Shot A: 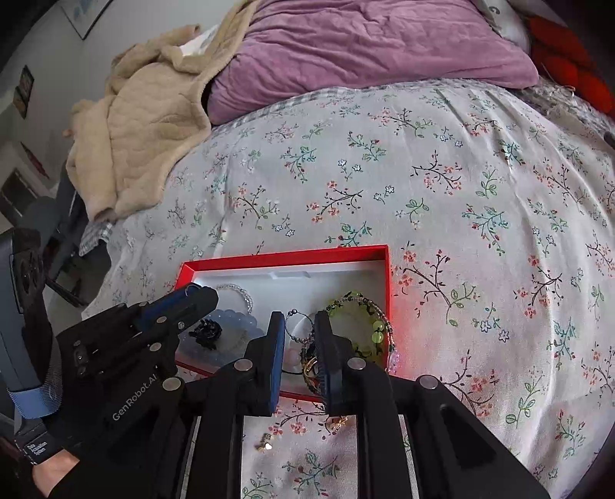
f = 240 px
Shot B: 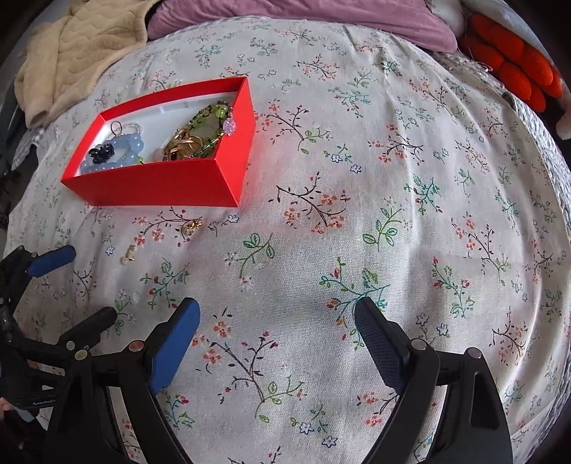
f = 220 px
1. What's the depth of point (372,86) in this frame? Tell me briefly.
Looks like 19.4 centimeters.
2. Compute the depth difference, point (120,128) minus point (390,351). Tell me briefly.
9.4 centimeters farther.
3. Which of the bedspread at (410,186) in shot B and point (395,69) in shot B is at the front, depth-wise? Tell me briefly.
The bedspread at (410,186) in shot B is nearer.
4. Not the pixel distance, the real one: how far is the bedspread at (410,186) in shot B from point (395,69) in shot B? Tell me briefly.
Somewhere around 19.1 centimeters.
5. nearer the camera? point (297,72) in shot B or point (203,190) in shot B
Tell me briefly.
Point (203,190) in shot B is nearer.
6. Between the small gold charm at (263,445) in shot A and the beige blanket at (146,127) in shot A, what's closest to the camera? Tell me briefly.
It's the small gold charm.
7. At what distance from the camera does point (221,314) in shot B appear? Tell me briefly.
The camera is 12.7 centimeters from point (221,314) in shot B.
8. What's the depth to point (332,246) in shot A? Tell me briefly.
21.5 centimeters or so.
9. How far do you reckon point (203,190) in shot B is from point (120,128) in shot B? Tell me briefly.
Around 14.5 centimeters.
